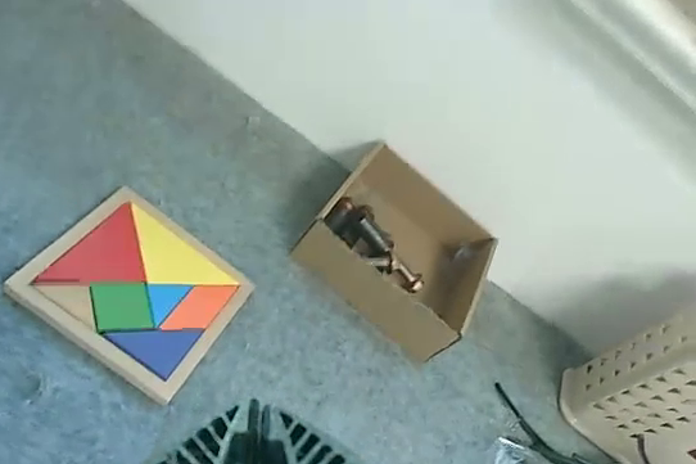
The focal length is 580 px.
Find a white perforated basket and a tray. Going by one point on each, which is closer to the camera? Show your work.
White perforated basket: pixel (643, 392), depth ≈ 50.2 cm
Tray: pixel (43, 298), depth ≈ 35.2 cm
Comparison: 35.2 < 50.2
Closer: tray
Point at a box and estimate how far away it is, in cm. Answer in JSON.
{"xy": [401, 266], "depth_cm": 52.0}
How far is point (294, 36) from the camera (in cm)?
52.8
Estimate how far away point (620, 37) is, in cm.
43.4
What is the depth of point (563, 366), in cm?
59.9
